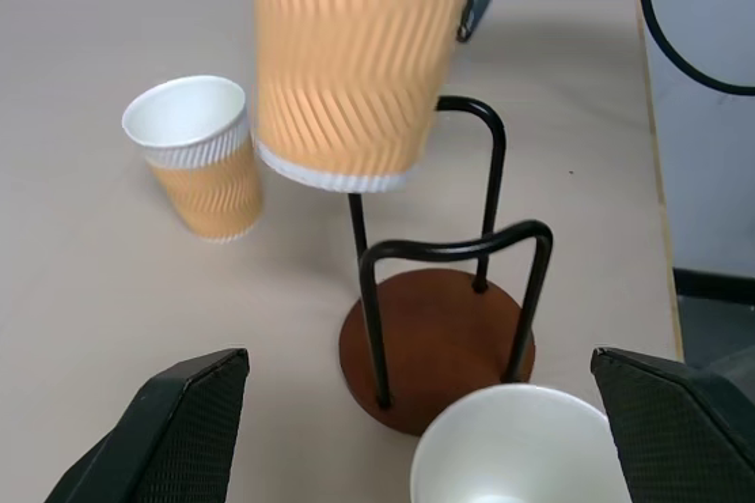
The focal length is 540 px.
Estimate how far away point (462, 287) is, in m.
0.306
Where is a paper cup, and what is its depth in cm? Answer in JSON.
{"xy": [189, 125], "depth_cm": 33.8}
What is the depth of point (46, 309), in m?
0.339
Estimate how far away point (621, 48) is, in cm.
44.4
